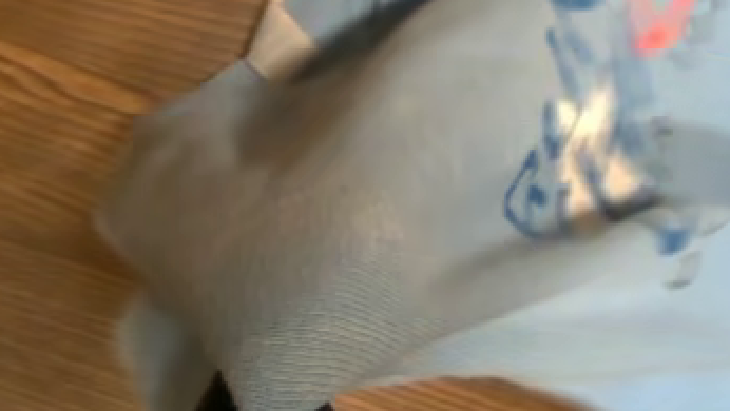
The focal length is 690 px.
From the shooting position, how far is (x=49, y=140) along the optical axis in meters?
0.28

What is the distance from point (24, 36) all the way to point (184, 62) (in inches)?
2.70

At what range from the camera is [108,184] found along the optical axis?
0.28 m

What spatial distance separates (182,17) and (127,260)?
10.7 cm

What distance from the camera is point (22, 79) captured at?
27.1 cm

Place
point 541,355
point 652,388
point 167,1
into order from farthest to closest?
point 652,388 > point 541,355 > point 167,1

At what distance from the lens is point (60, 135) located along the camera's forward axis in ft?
0.91

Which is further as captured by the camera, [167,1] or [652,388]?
[652,388]

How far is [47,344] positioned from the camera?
0.28 m

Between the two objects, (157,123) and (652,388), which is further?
(652,388)

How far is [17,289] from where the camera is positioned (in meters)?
0.28

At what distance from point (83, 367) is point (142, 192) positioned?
0.08m

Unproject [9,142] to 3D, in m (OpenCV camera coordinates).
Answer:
(-0.150, -0.026, 0.271)

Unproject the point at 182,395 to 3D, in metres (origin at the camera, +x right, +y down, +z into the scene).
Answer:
(-0.079, 0.082, 0.293)

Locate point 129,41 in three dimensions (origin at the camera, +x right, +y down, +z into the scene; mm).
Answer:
(-101, -71, 281)

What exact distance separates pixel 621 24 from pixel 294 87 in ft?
0.48

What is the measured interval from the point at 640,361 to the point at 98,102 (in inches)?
10.48

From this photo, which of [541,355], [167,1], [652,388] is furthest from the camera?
[652,388]

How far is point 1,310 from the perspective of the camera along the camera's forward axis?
0.27 meters

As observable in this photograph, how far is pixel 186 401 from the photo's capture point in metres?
0.29

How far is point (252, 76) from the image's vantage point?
29.3cm

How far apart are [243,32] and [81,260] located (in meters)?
0.12

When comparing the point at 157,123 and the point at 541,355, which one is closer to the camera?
the point at 157,123
